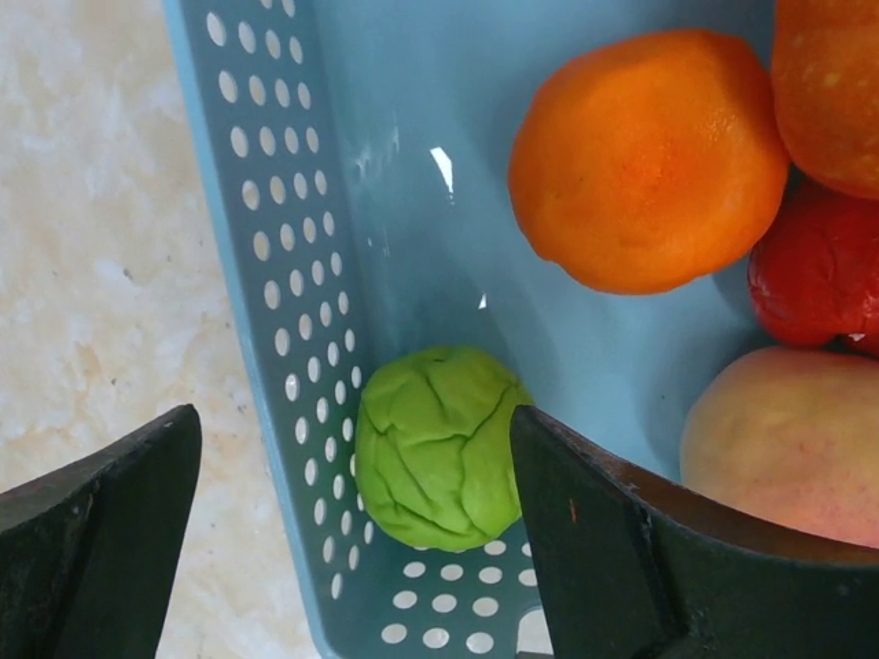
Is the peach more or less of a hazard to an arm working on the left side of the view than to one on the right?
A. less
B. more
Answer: A
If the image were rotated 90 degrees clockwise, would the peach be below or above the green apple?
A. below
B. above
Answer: A
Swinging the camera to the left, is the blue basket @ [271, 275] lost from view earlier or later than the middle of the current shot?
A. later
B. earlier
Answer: A
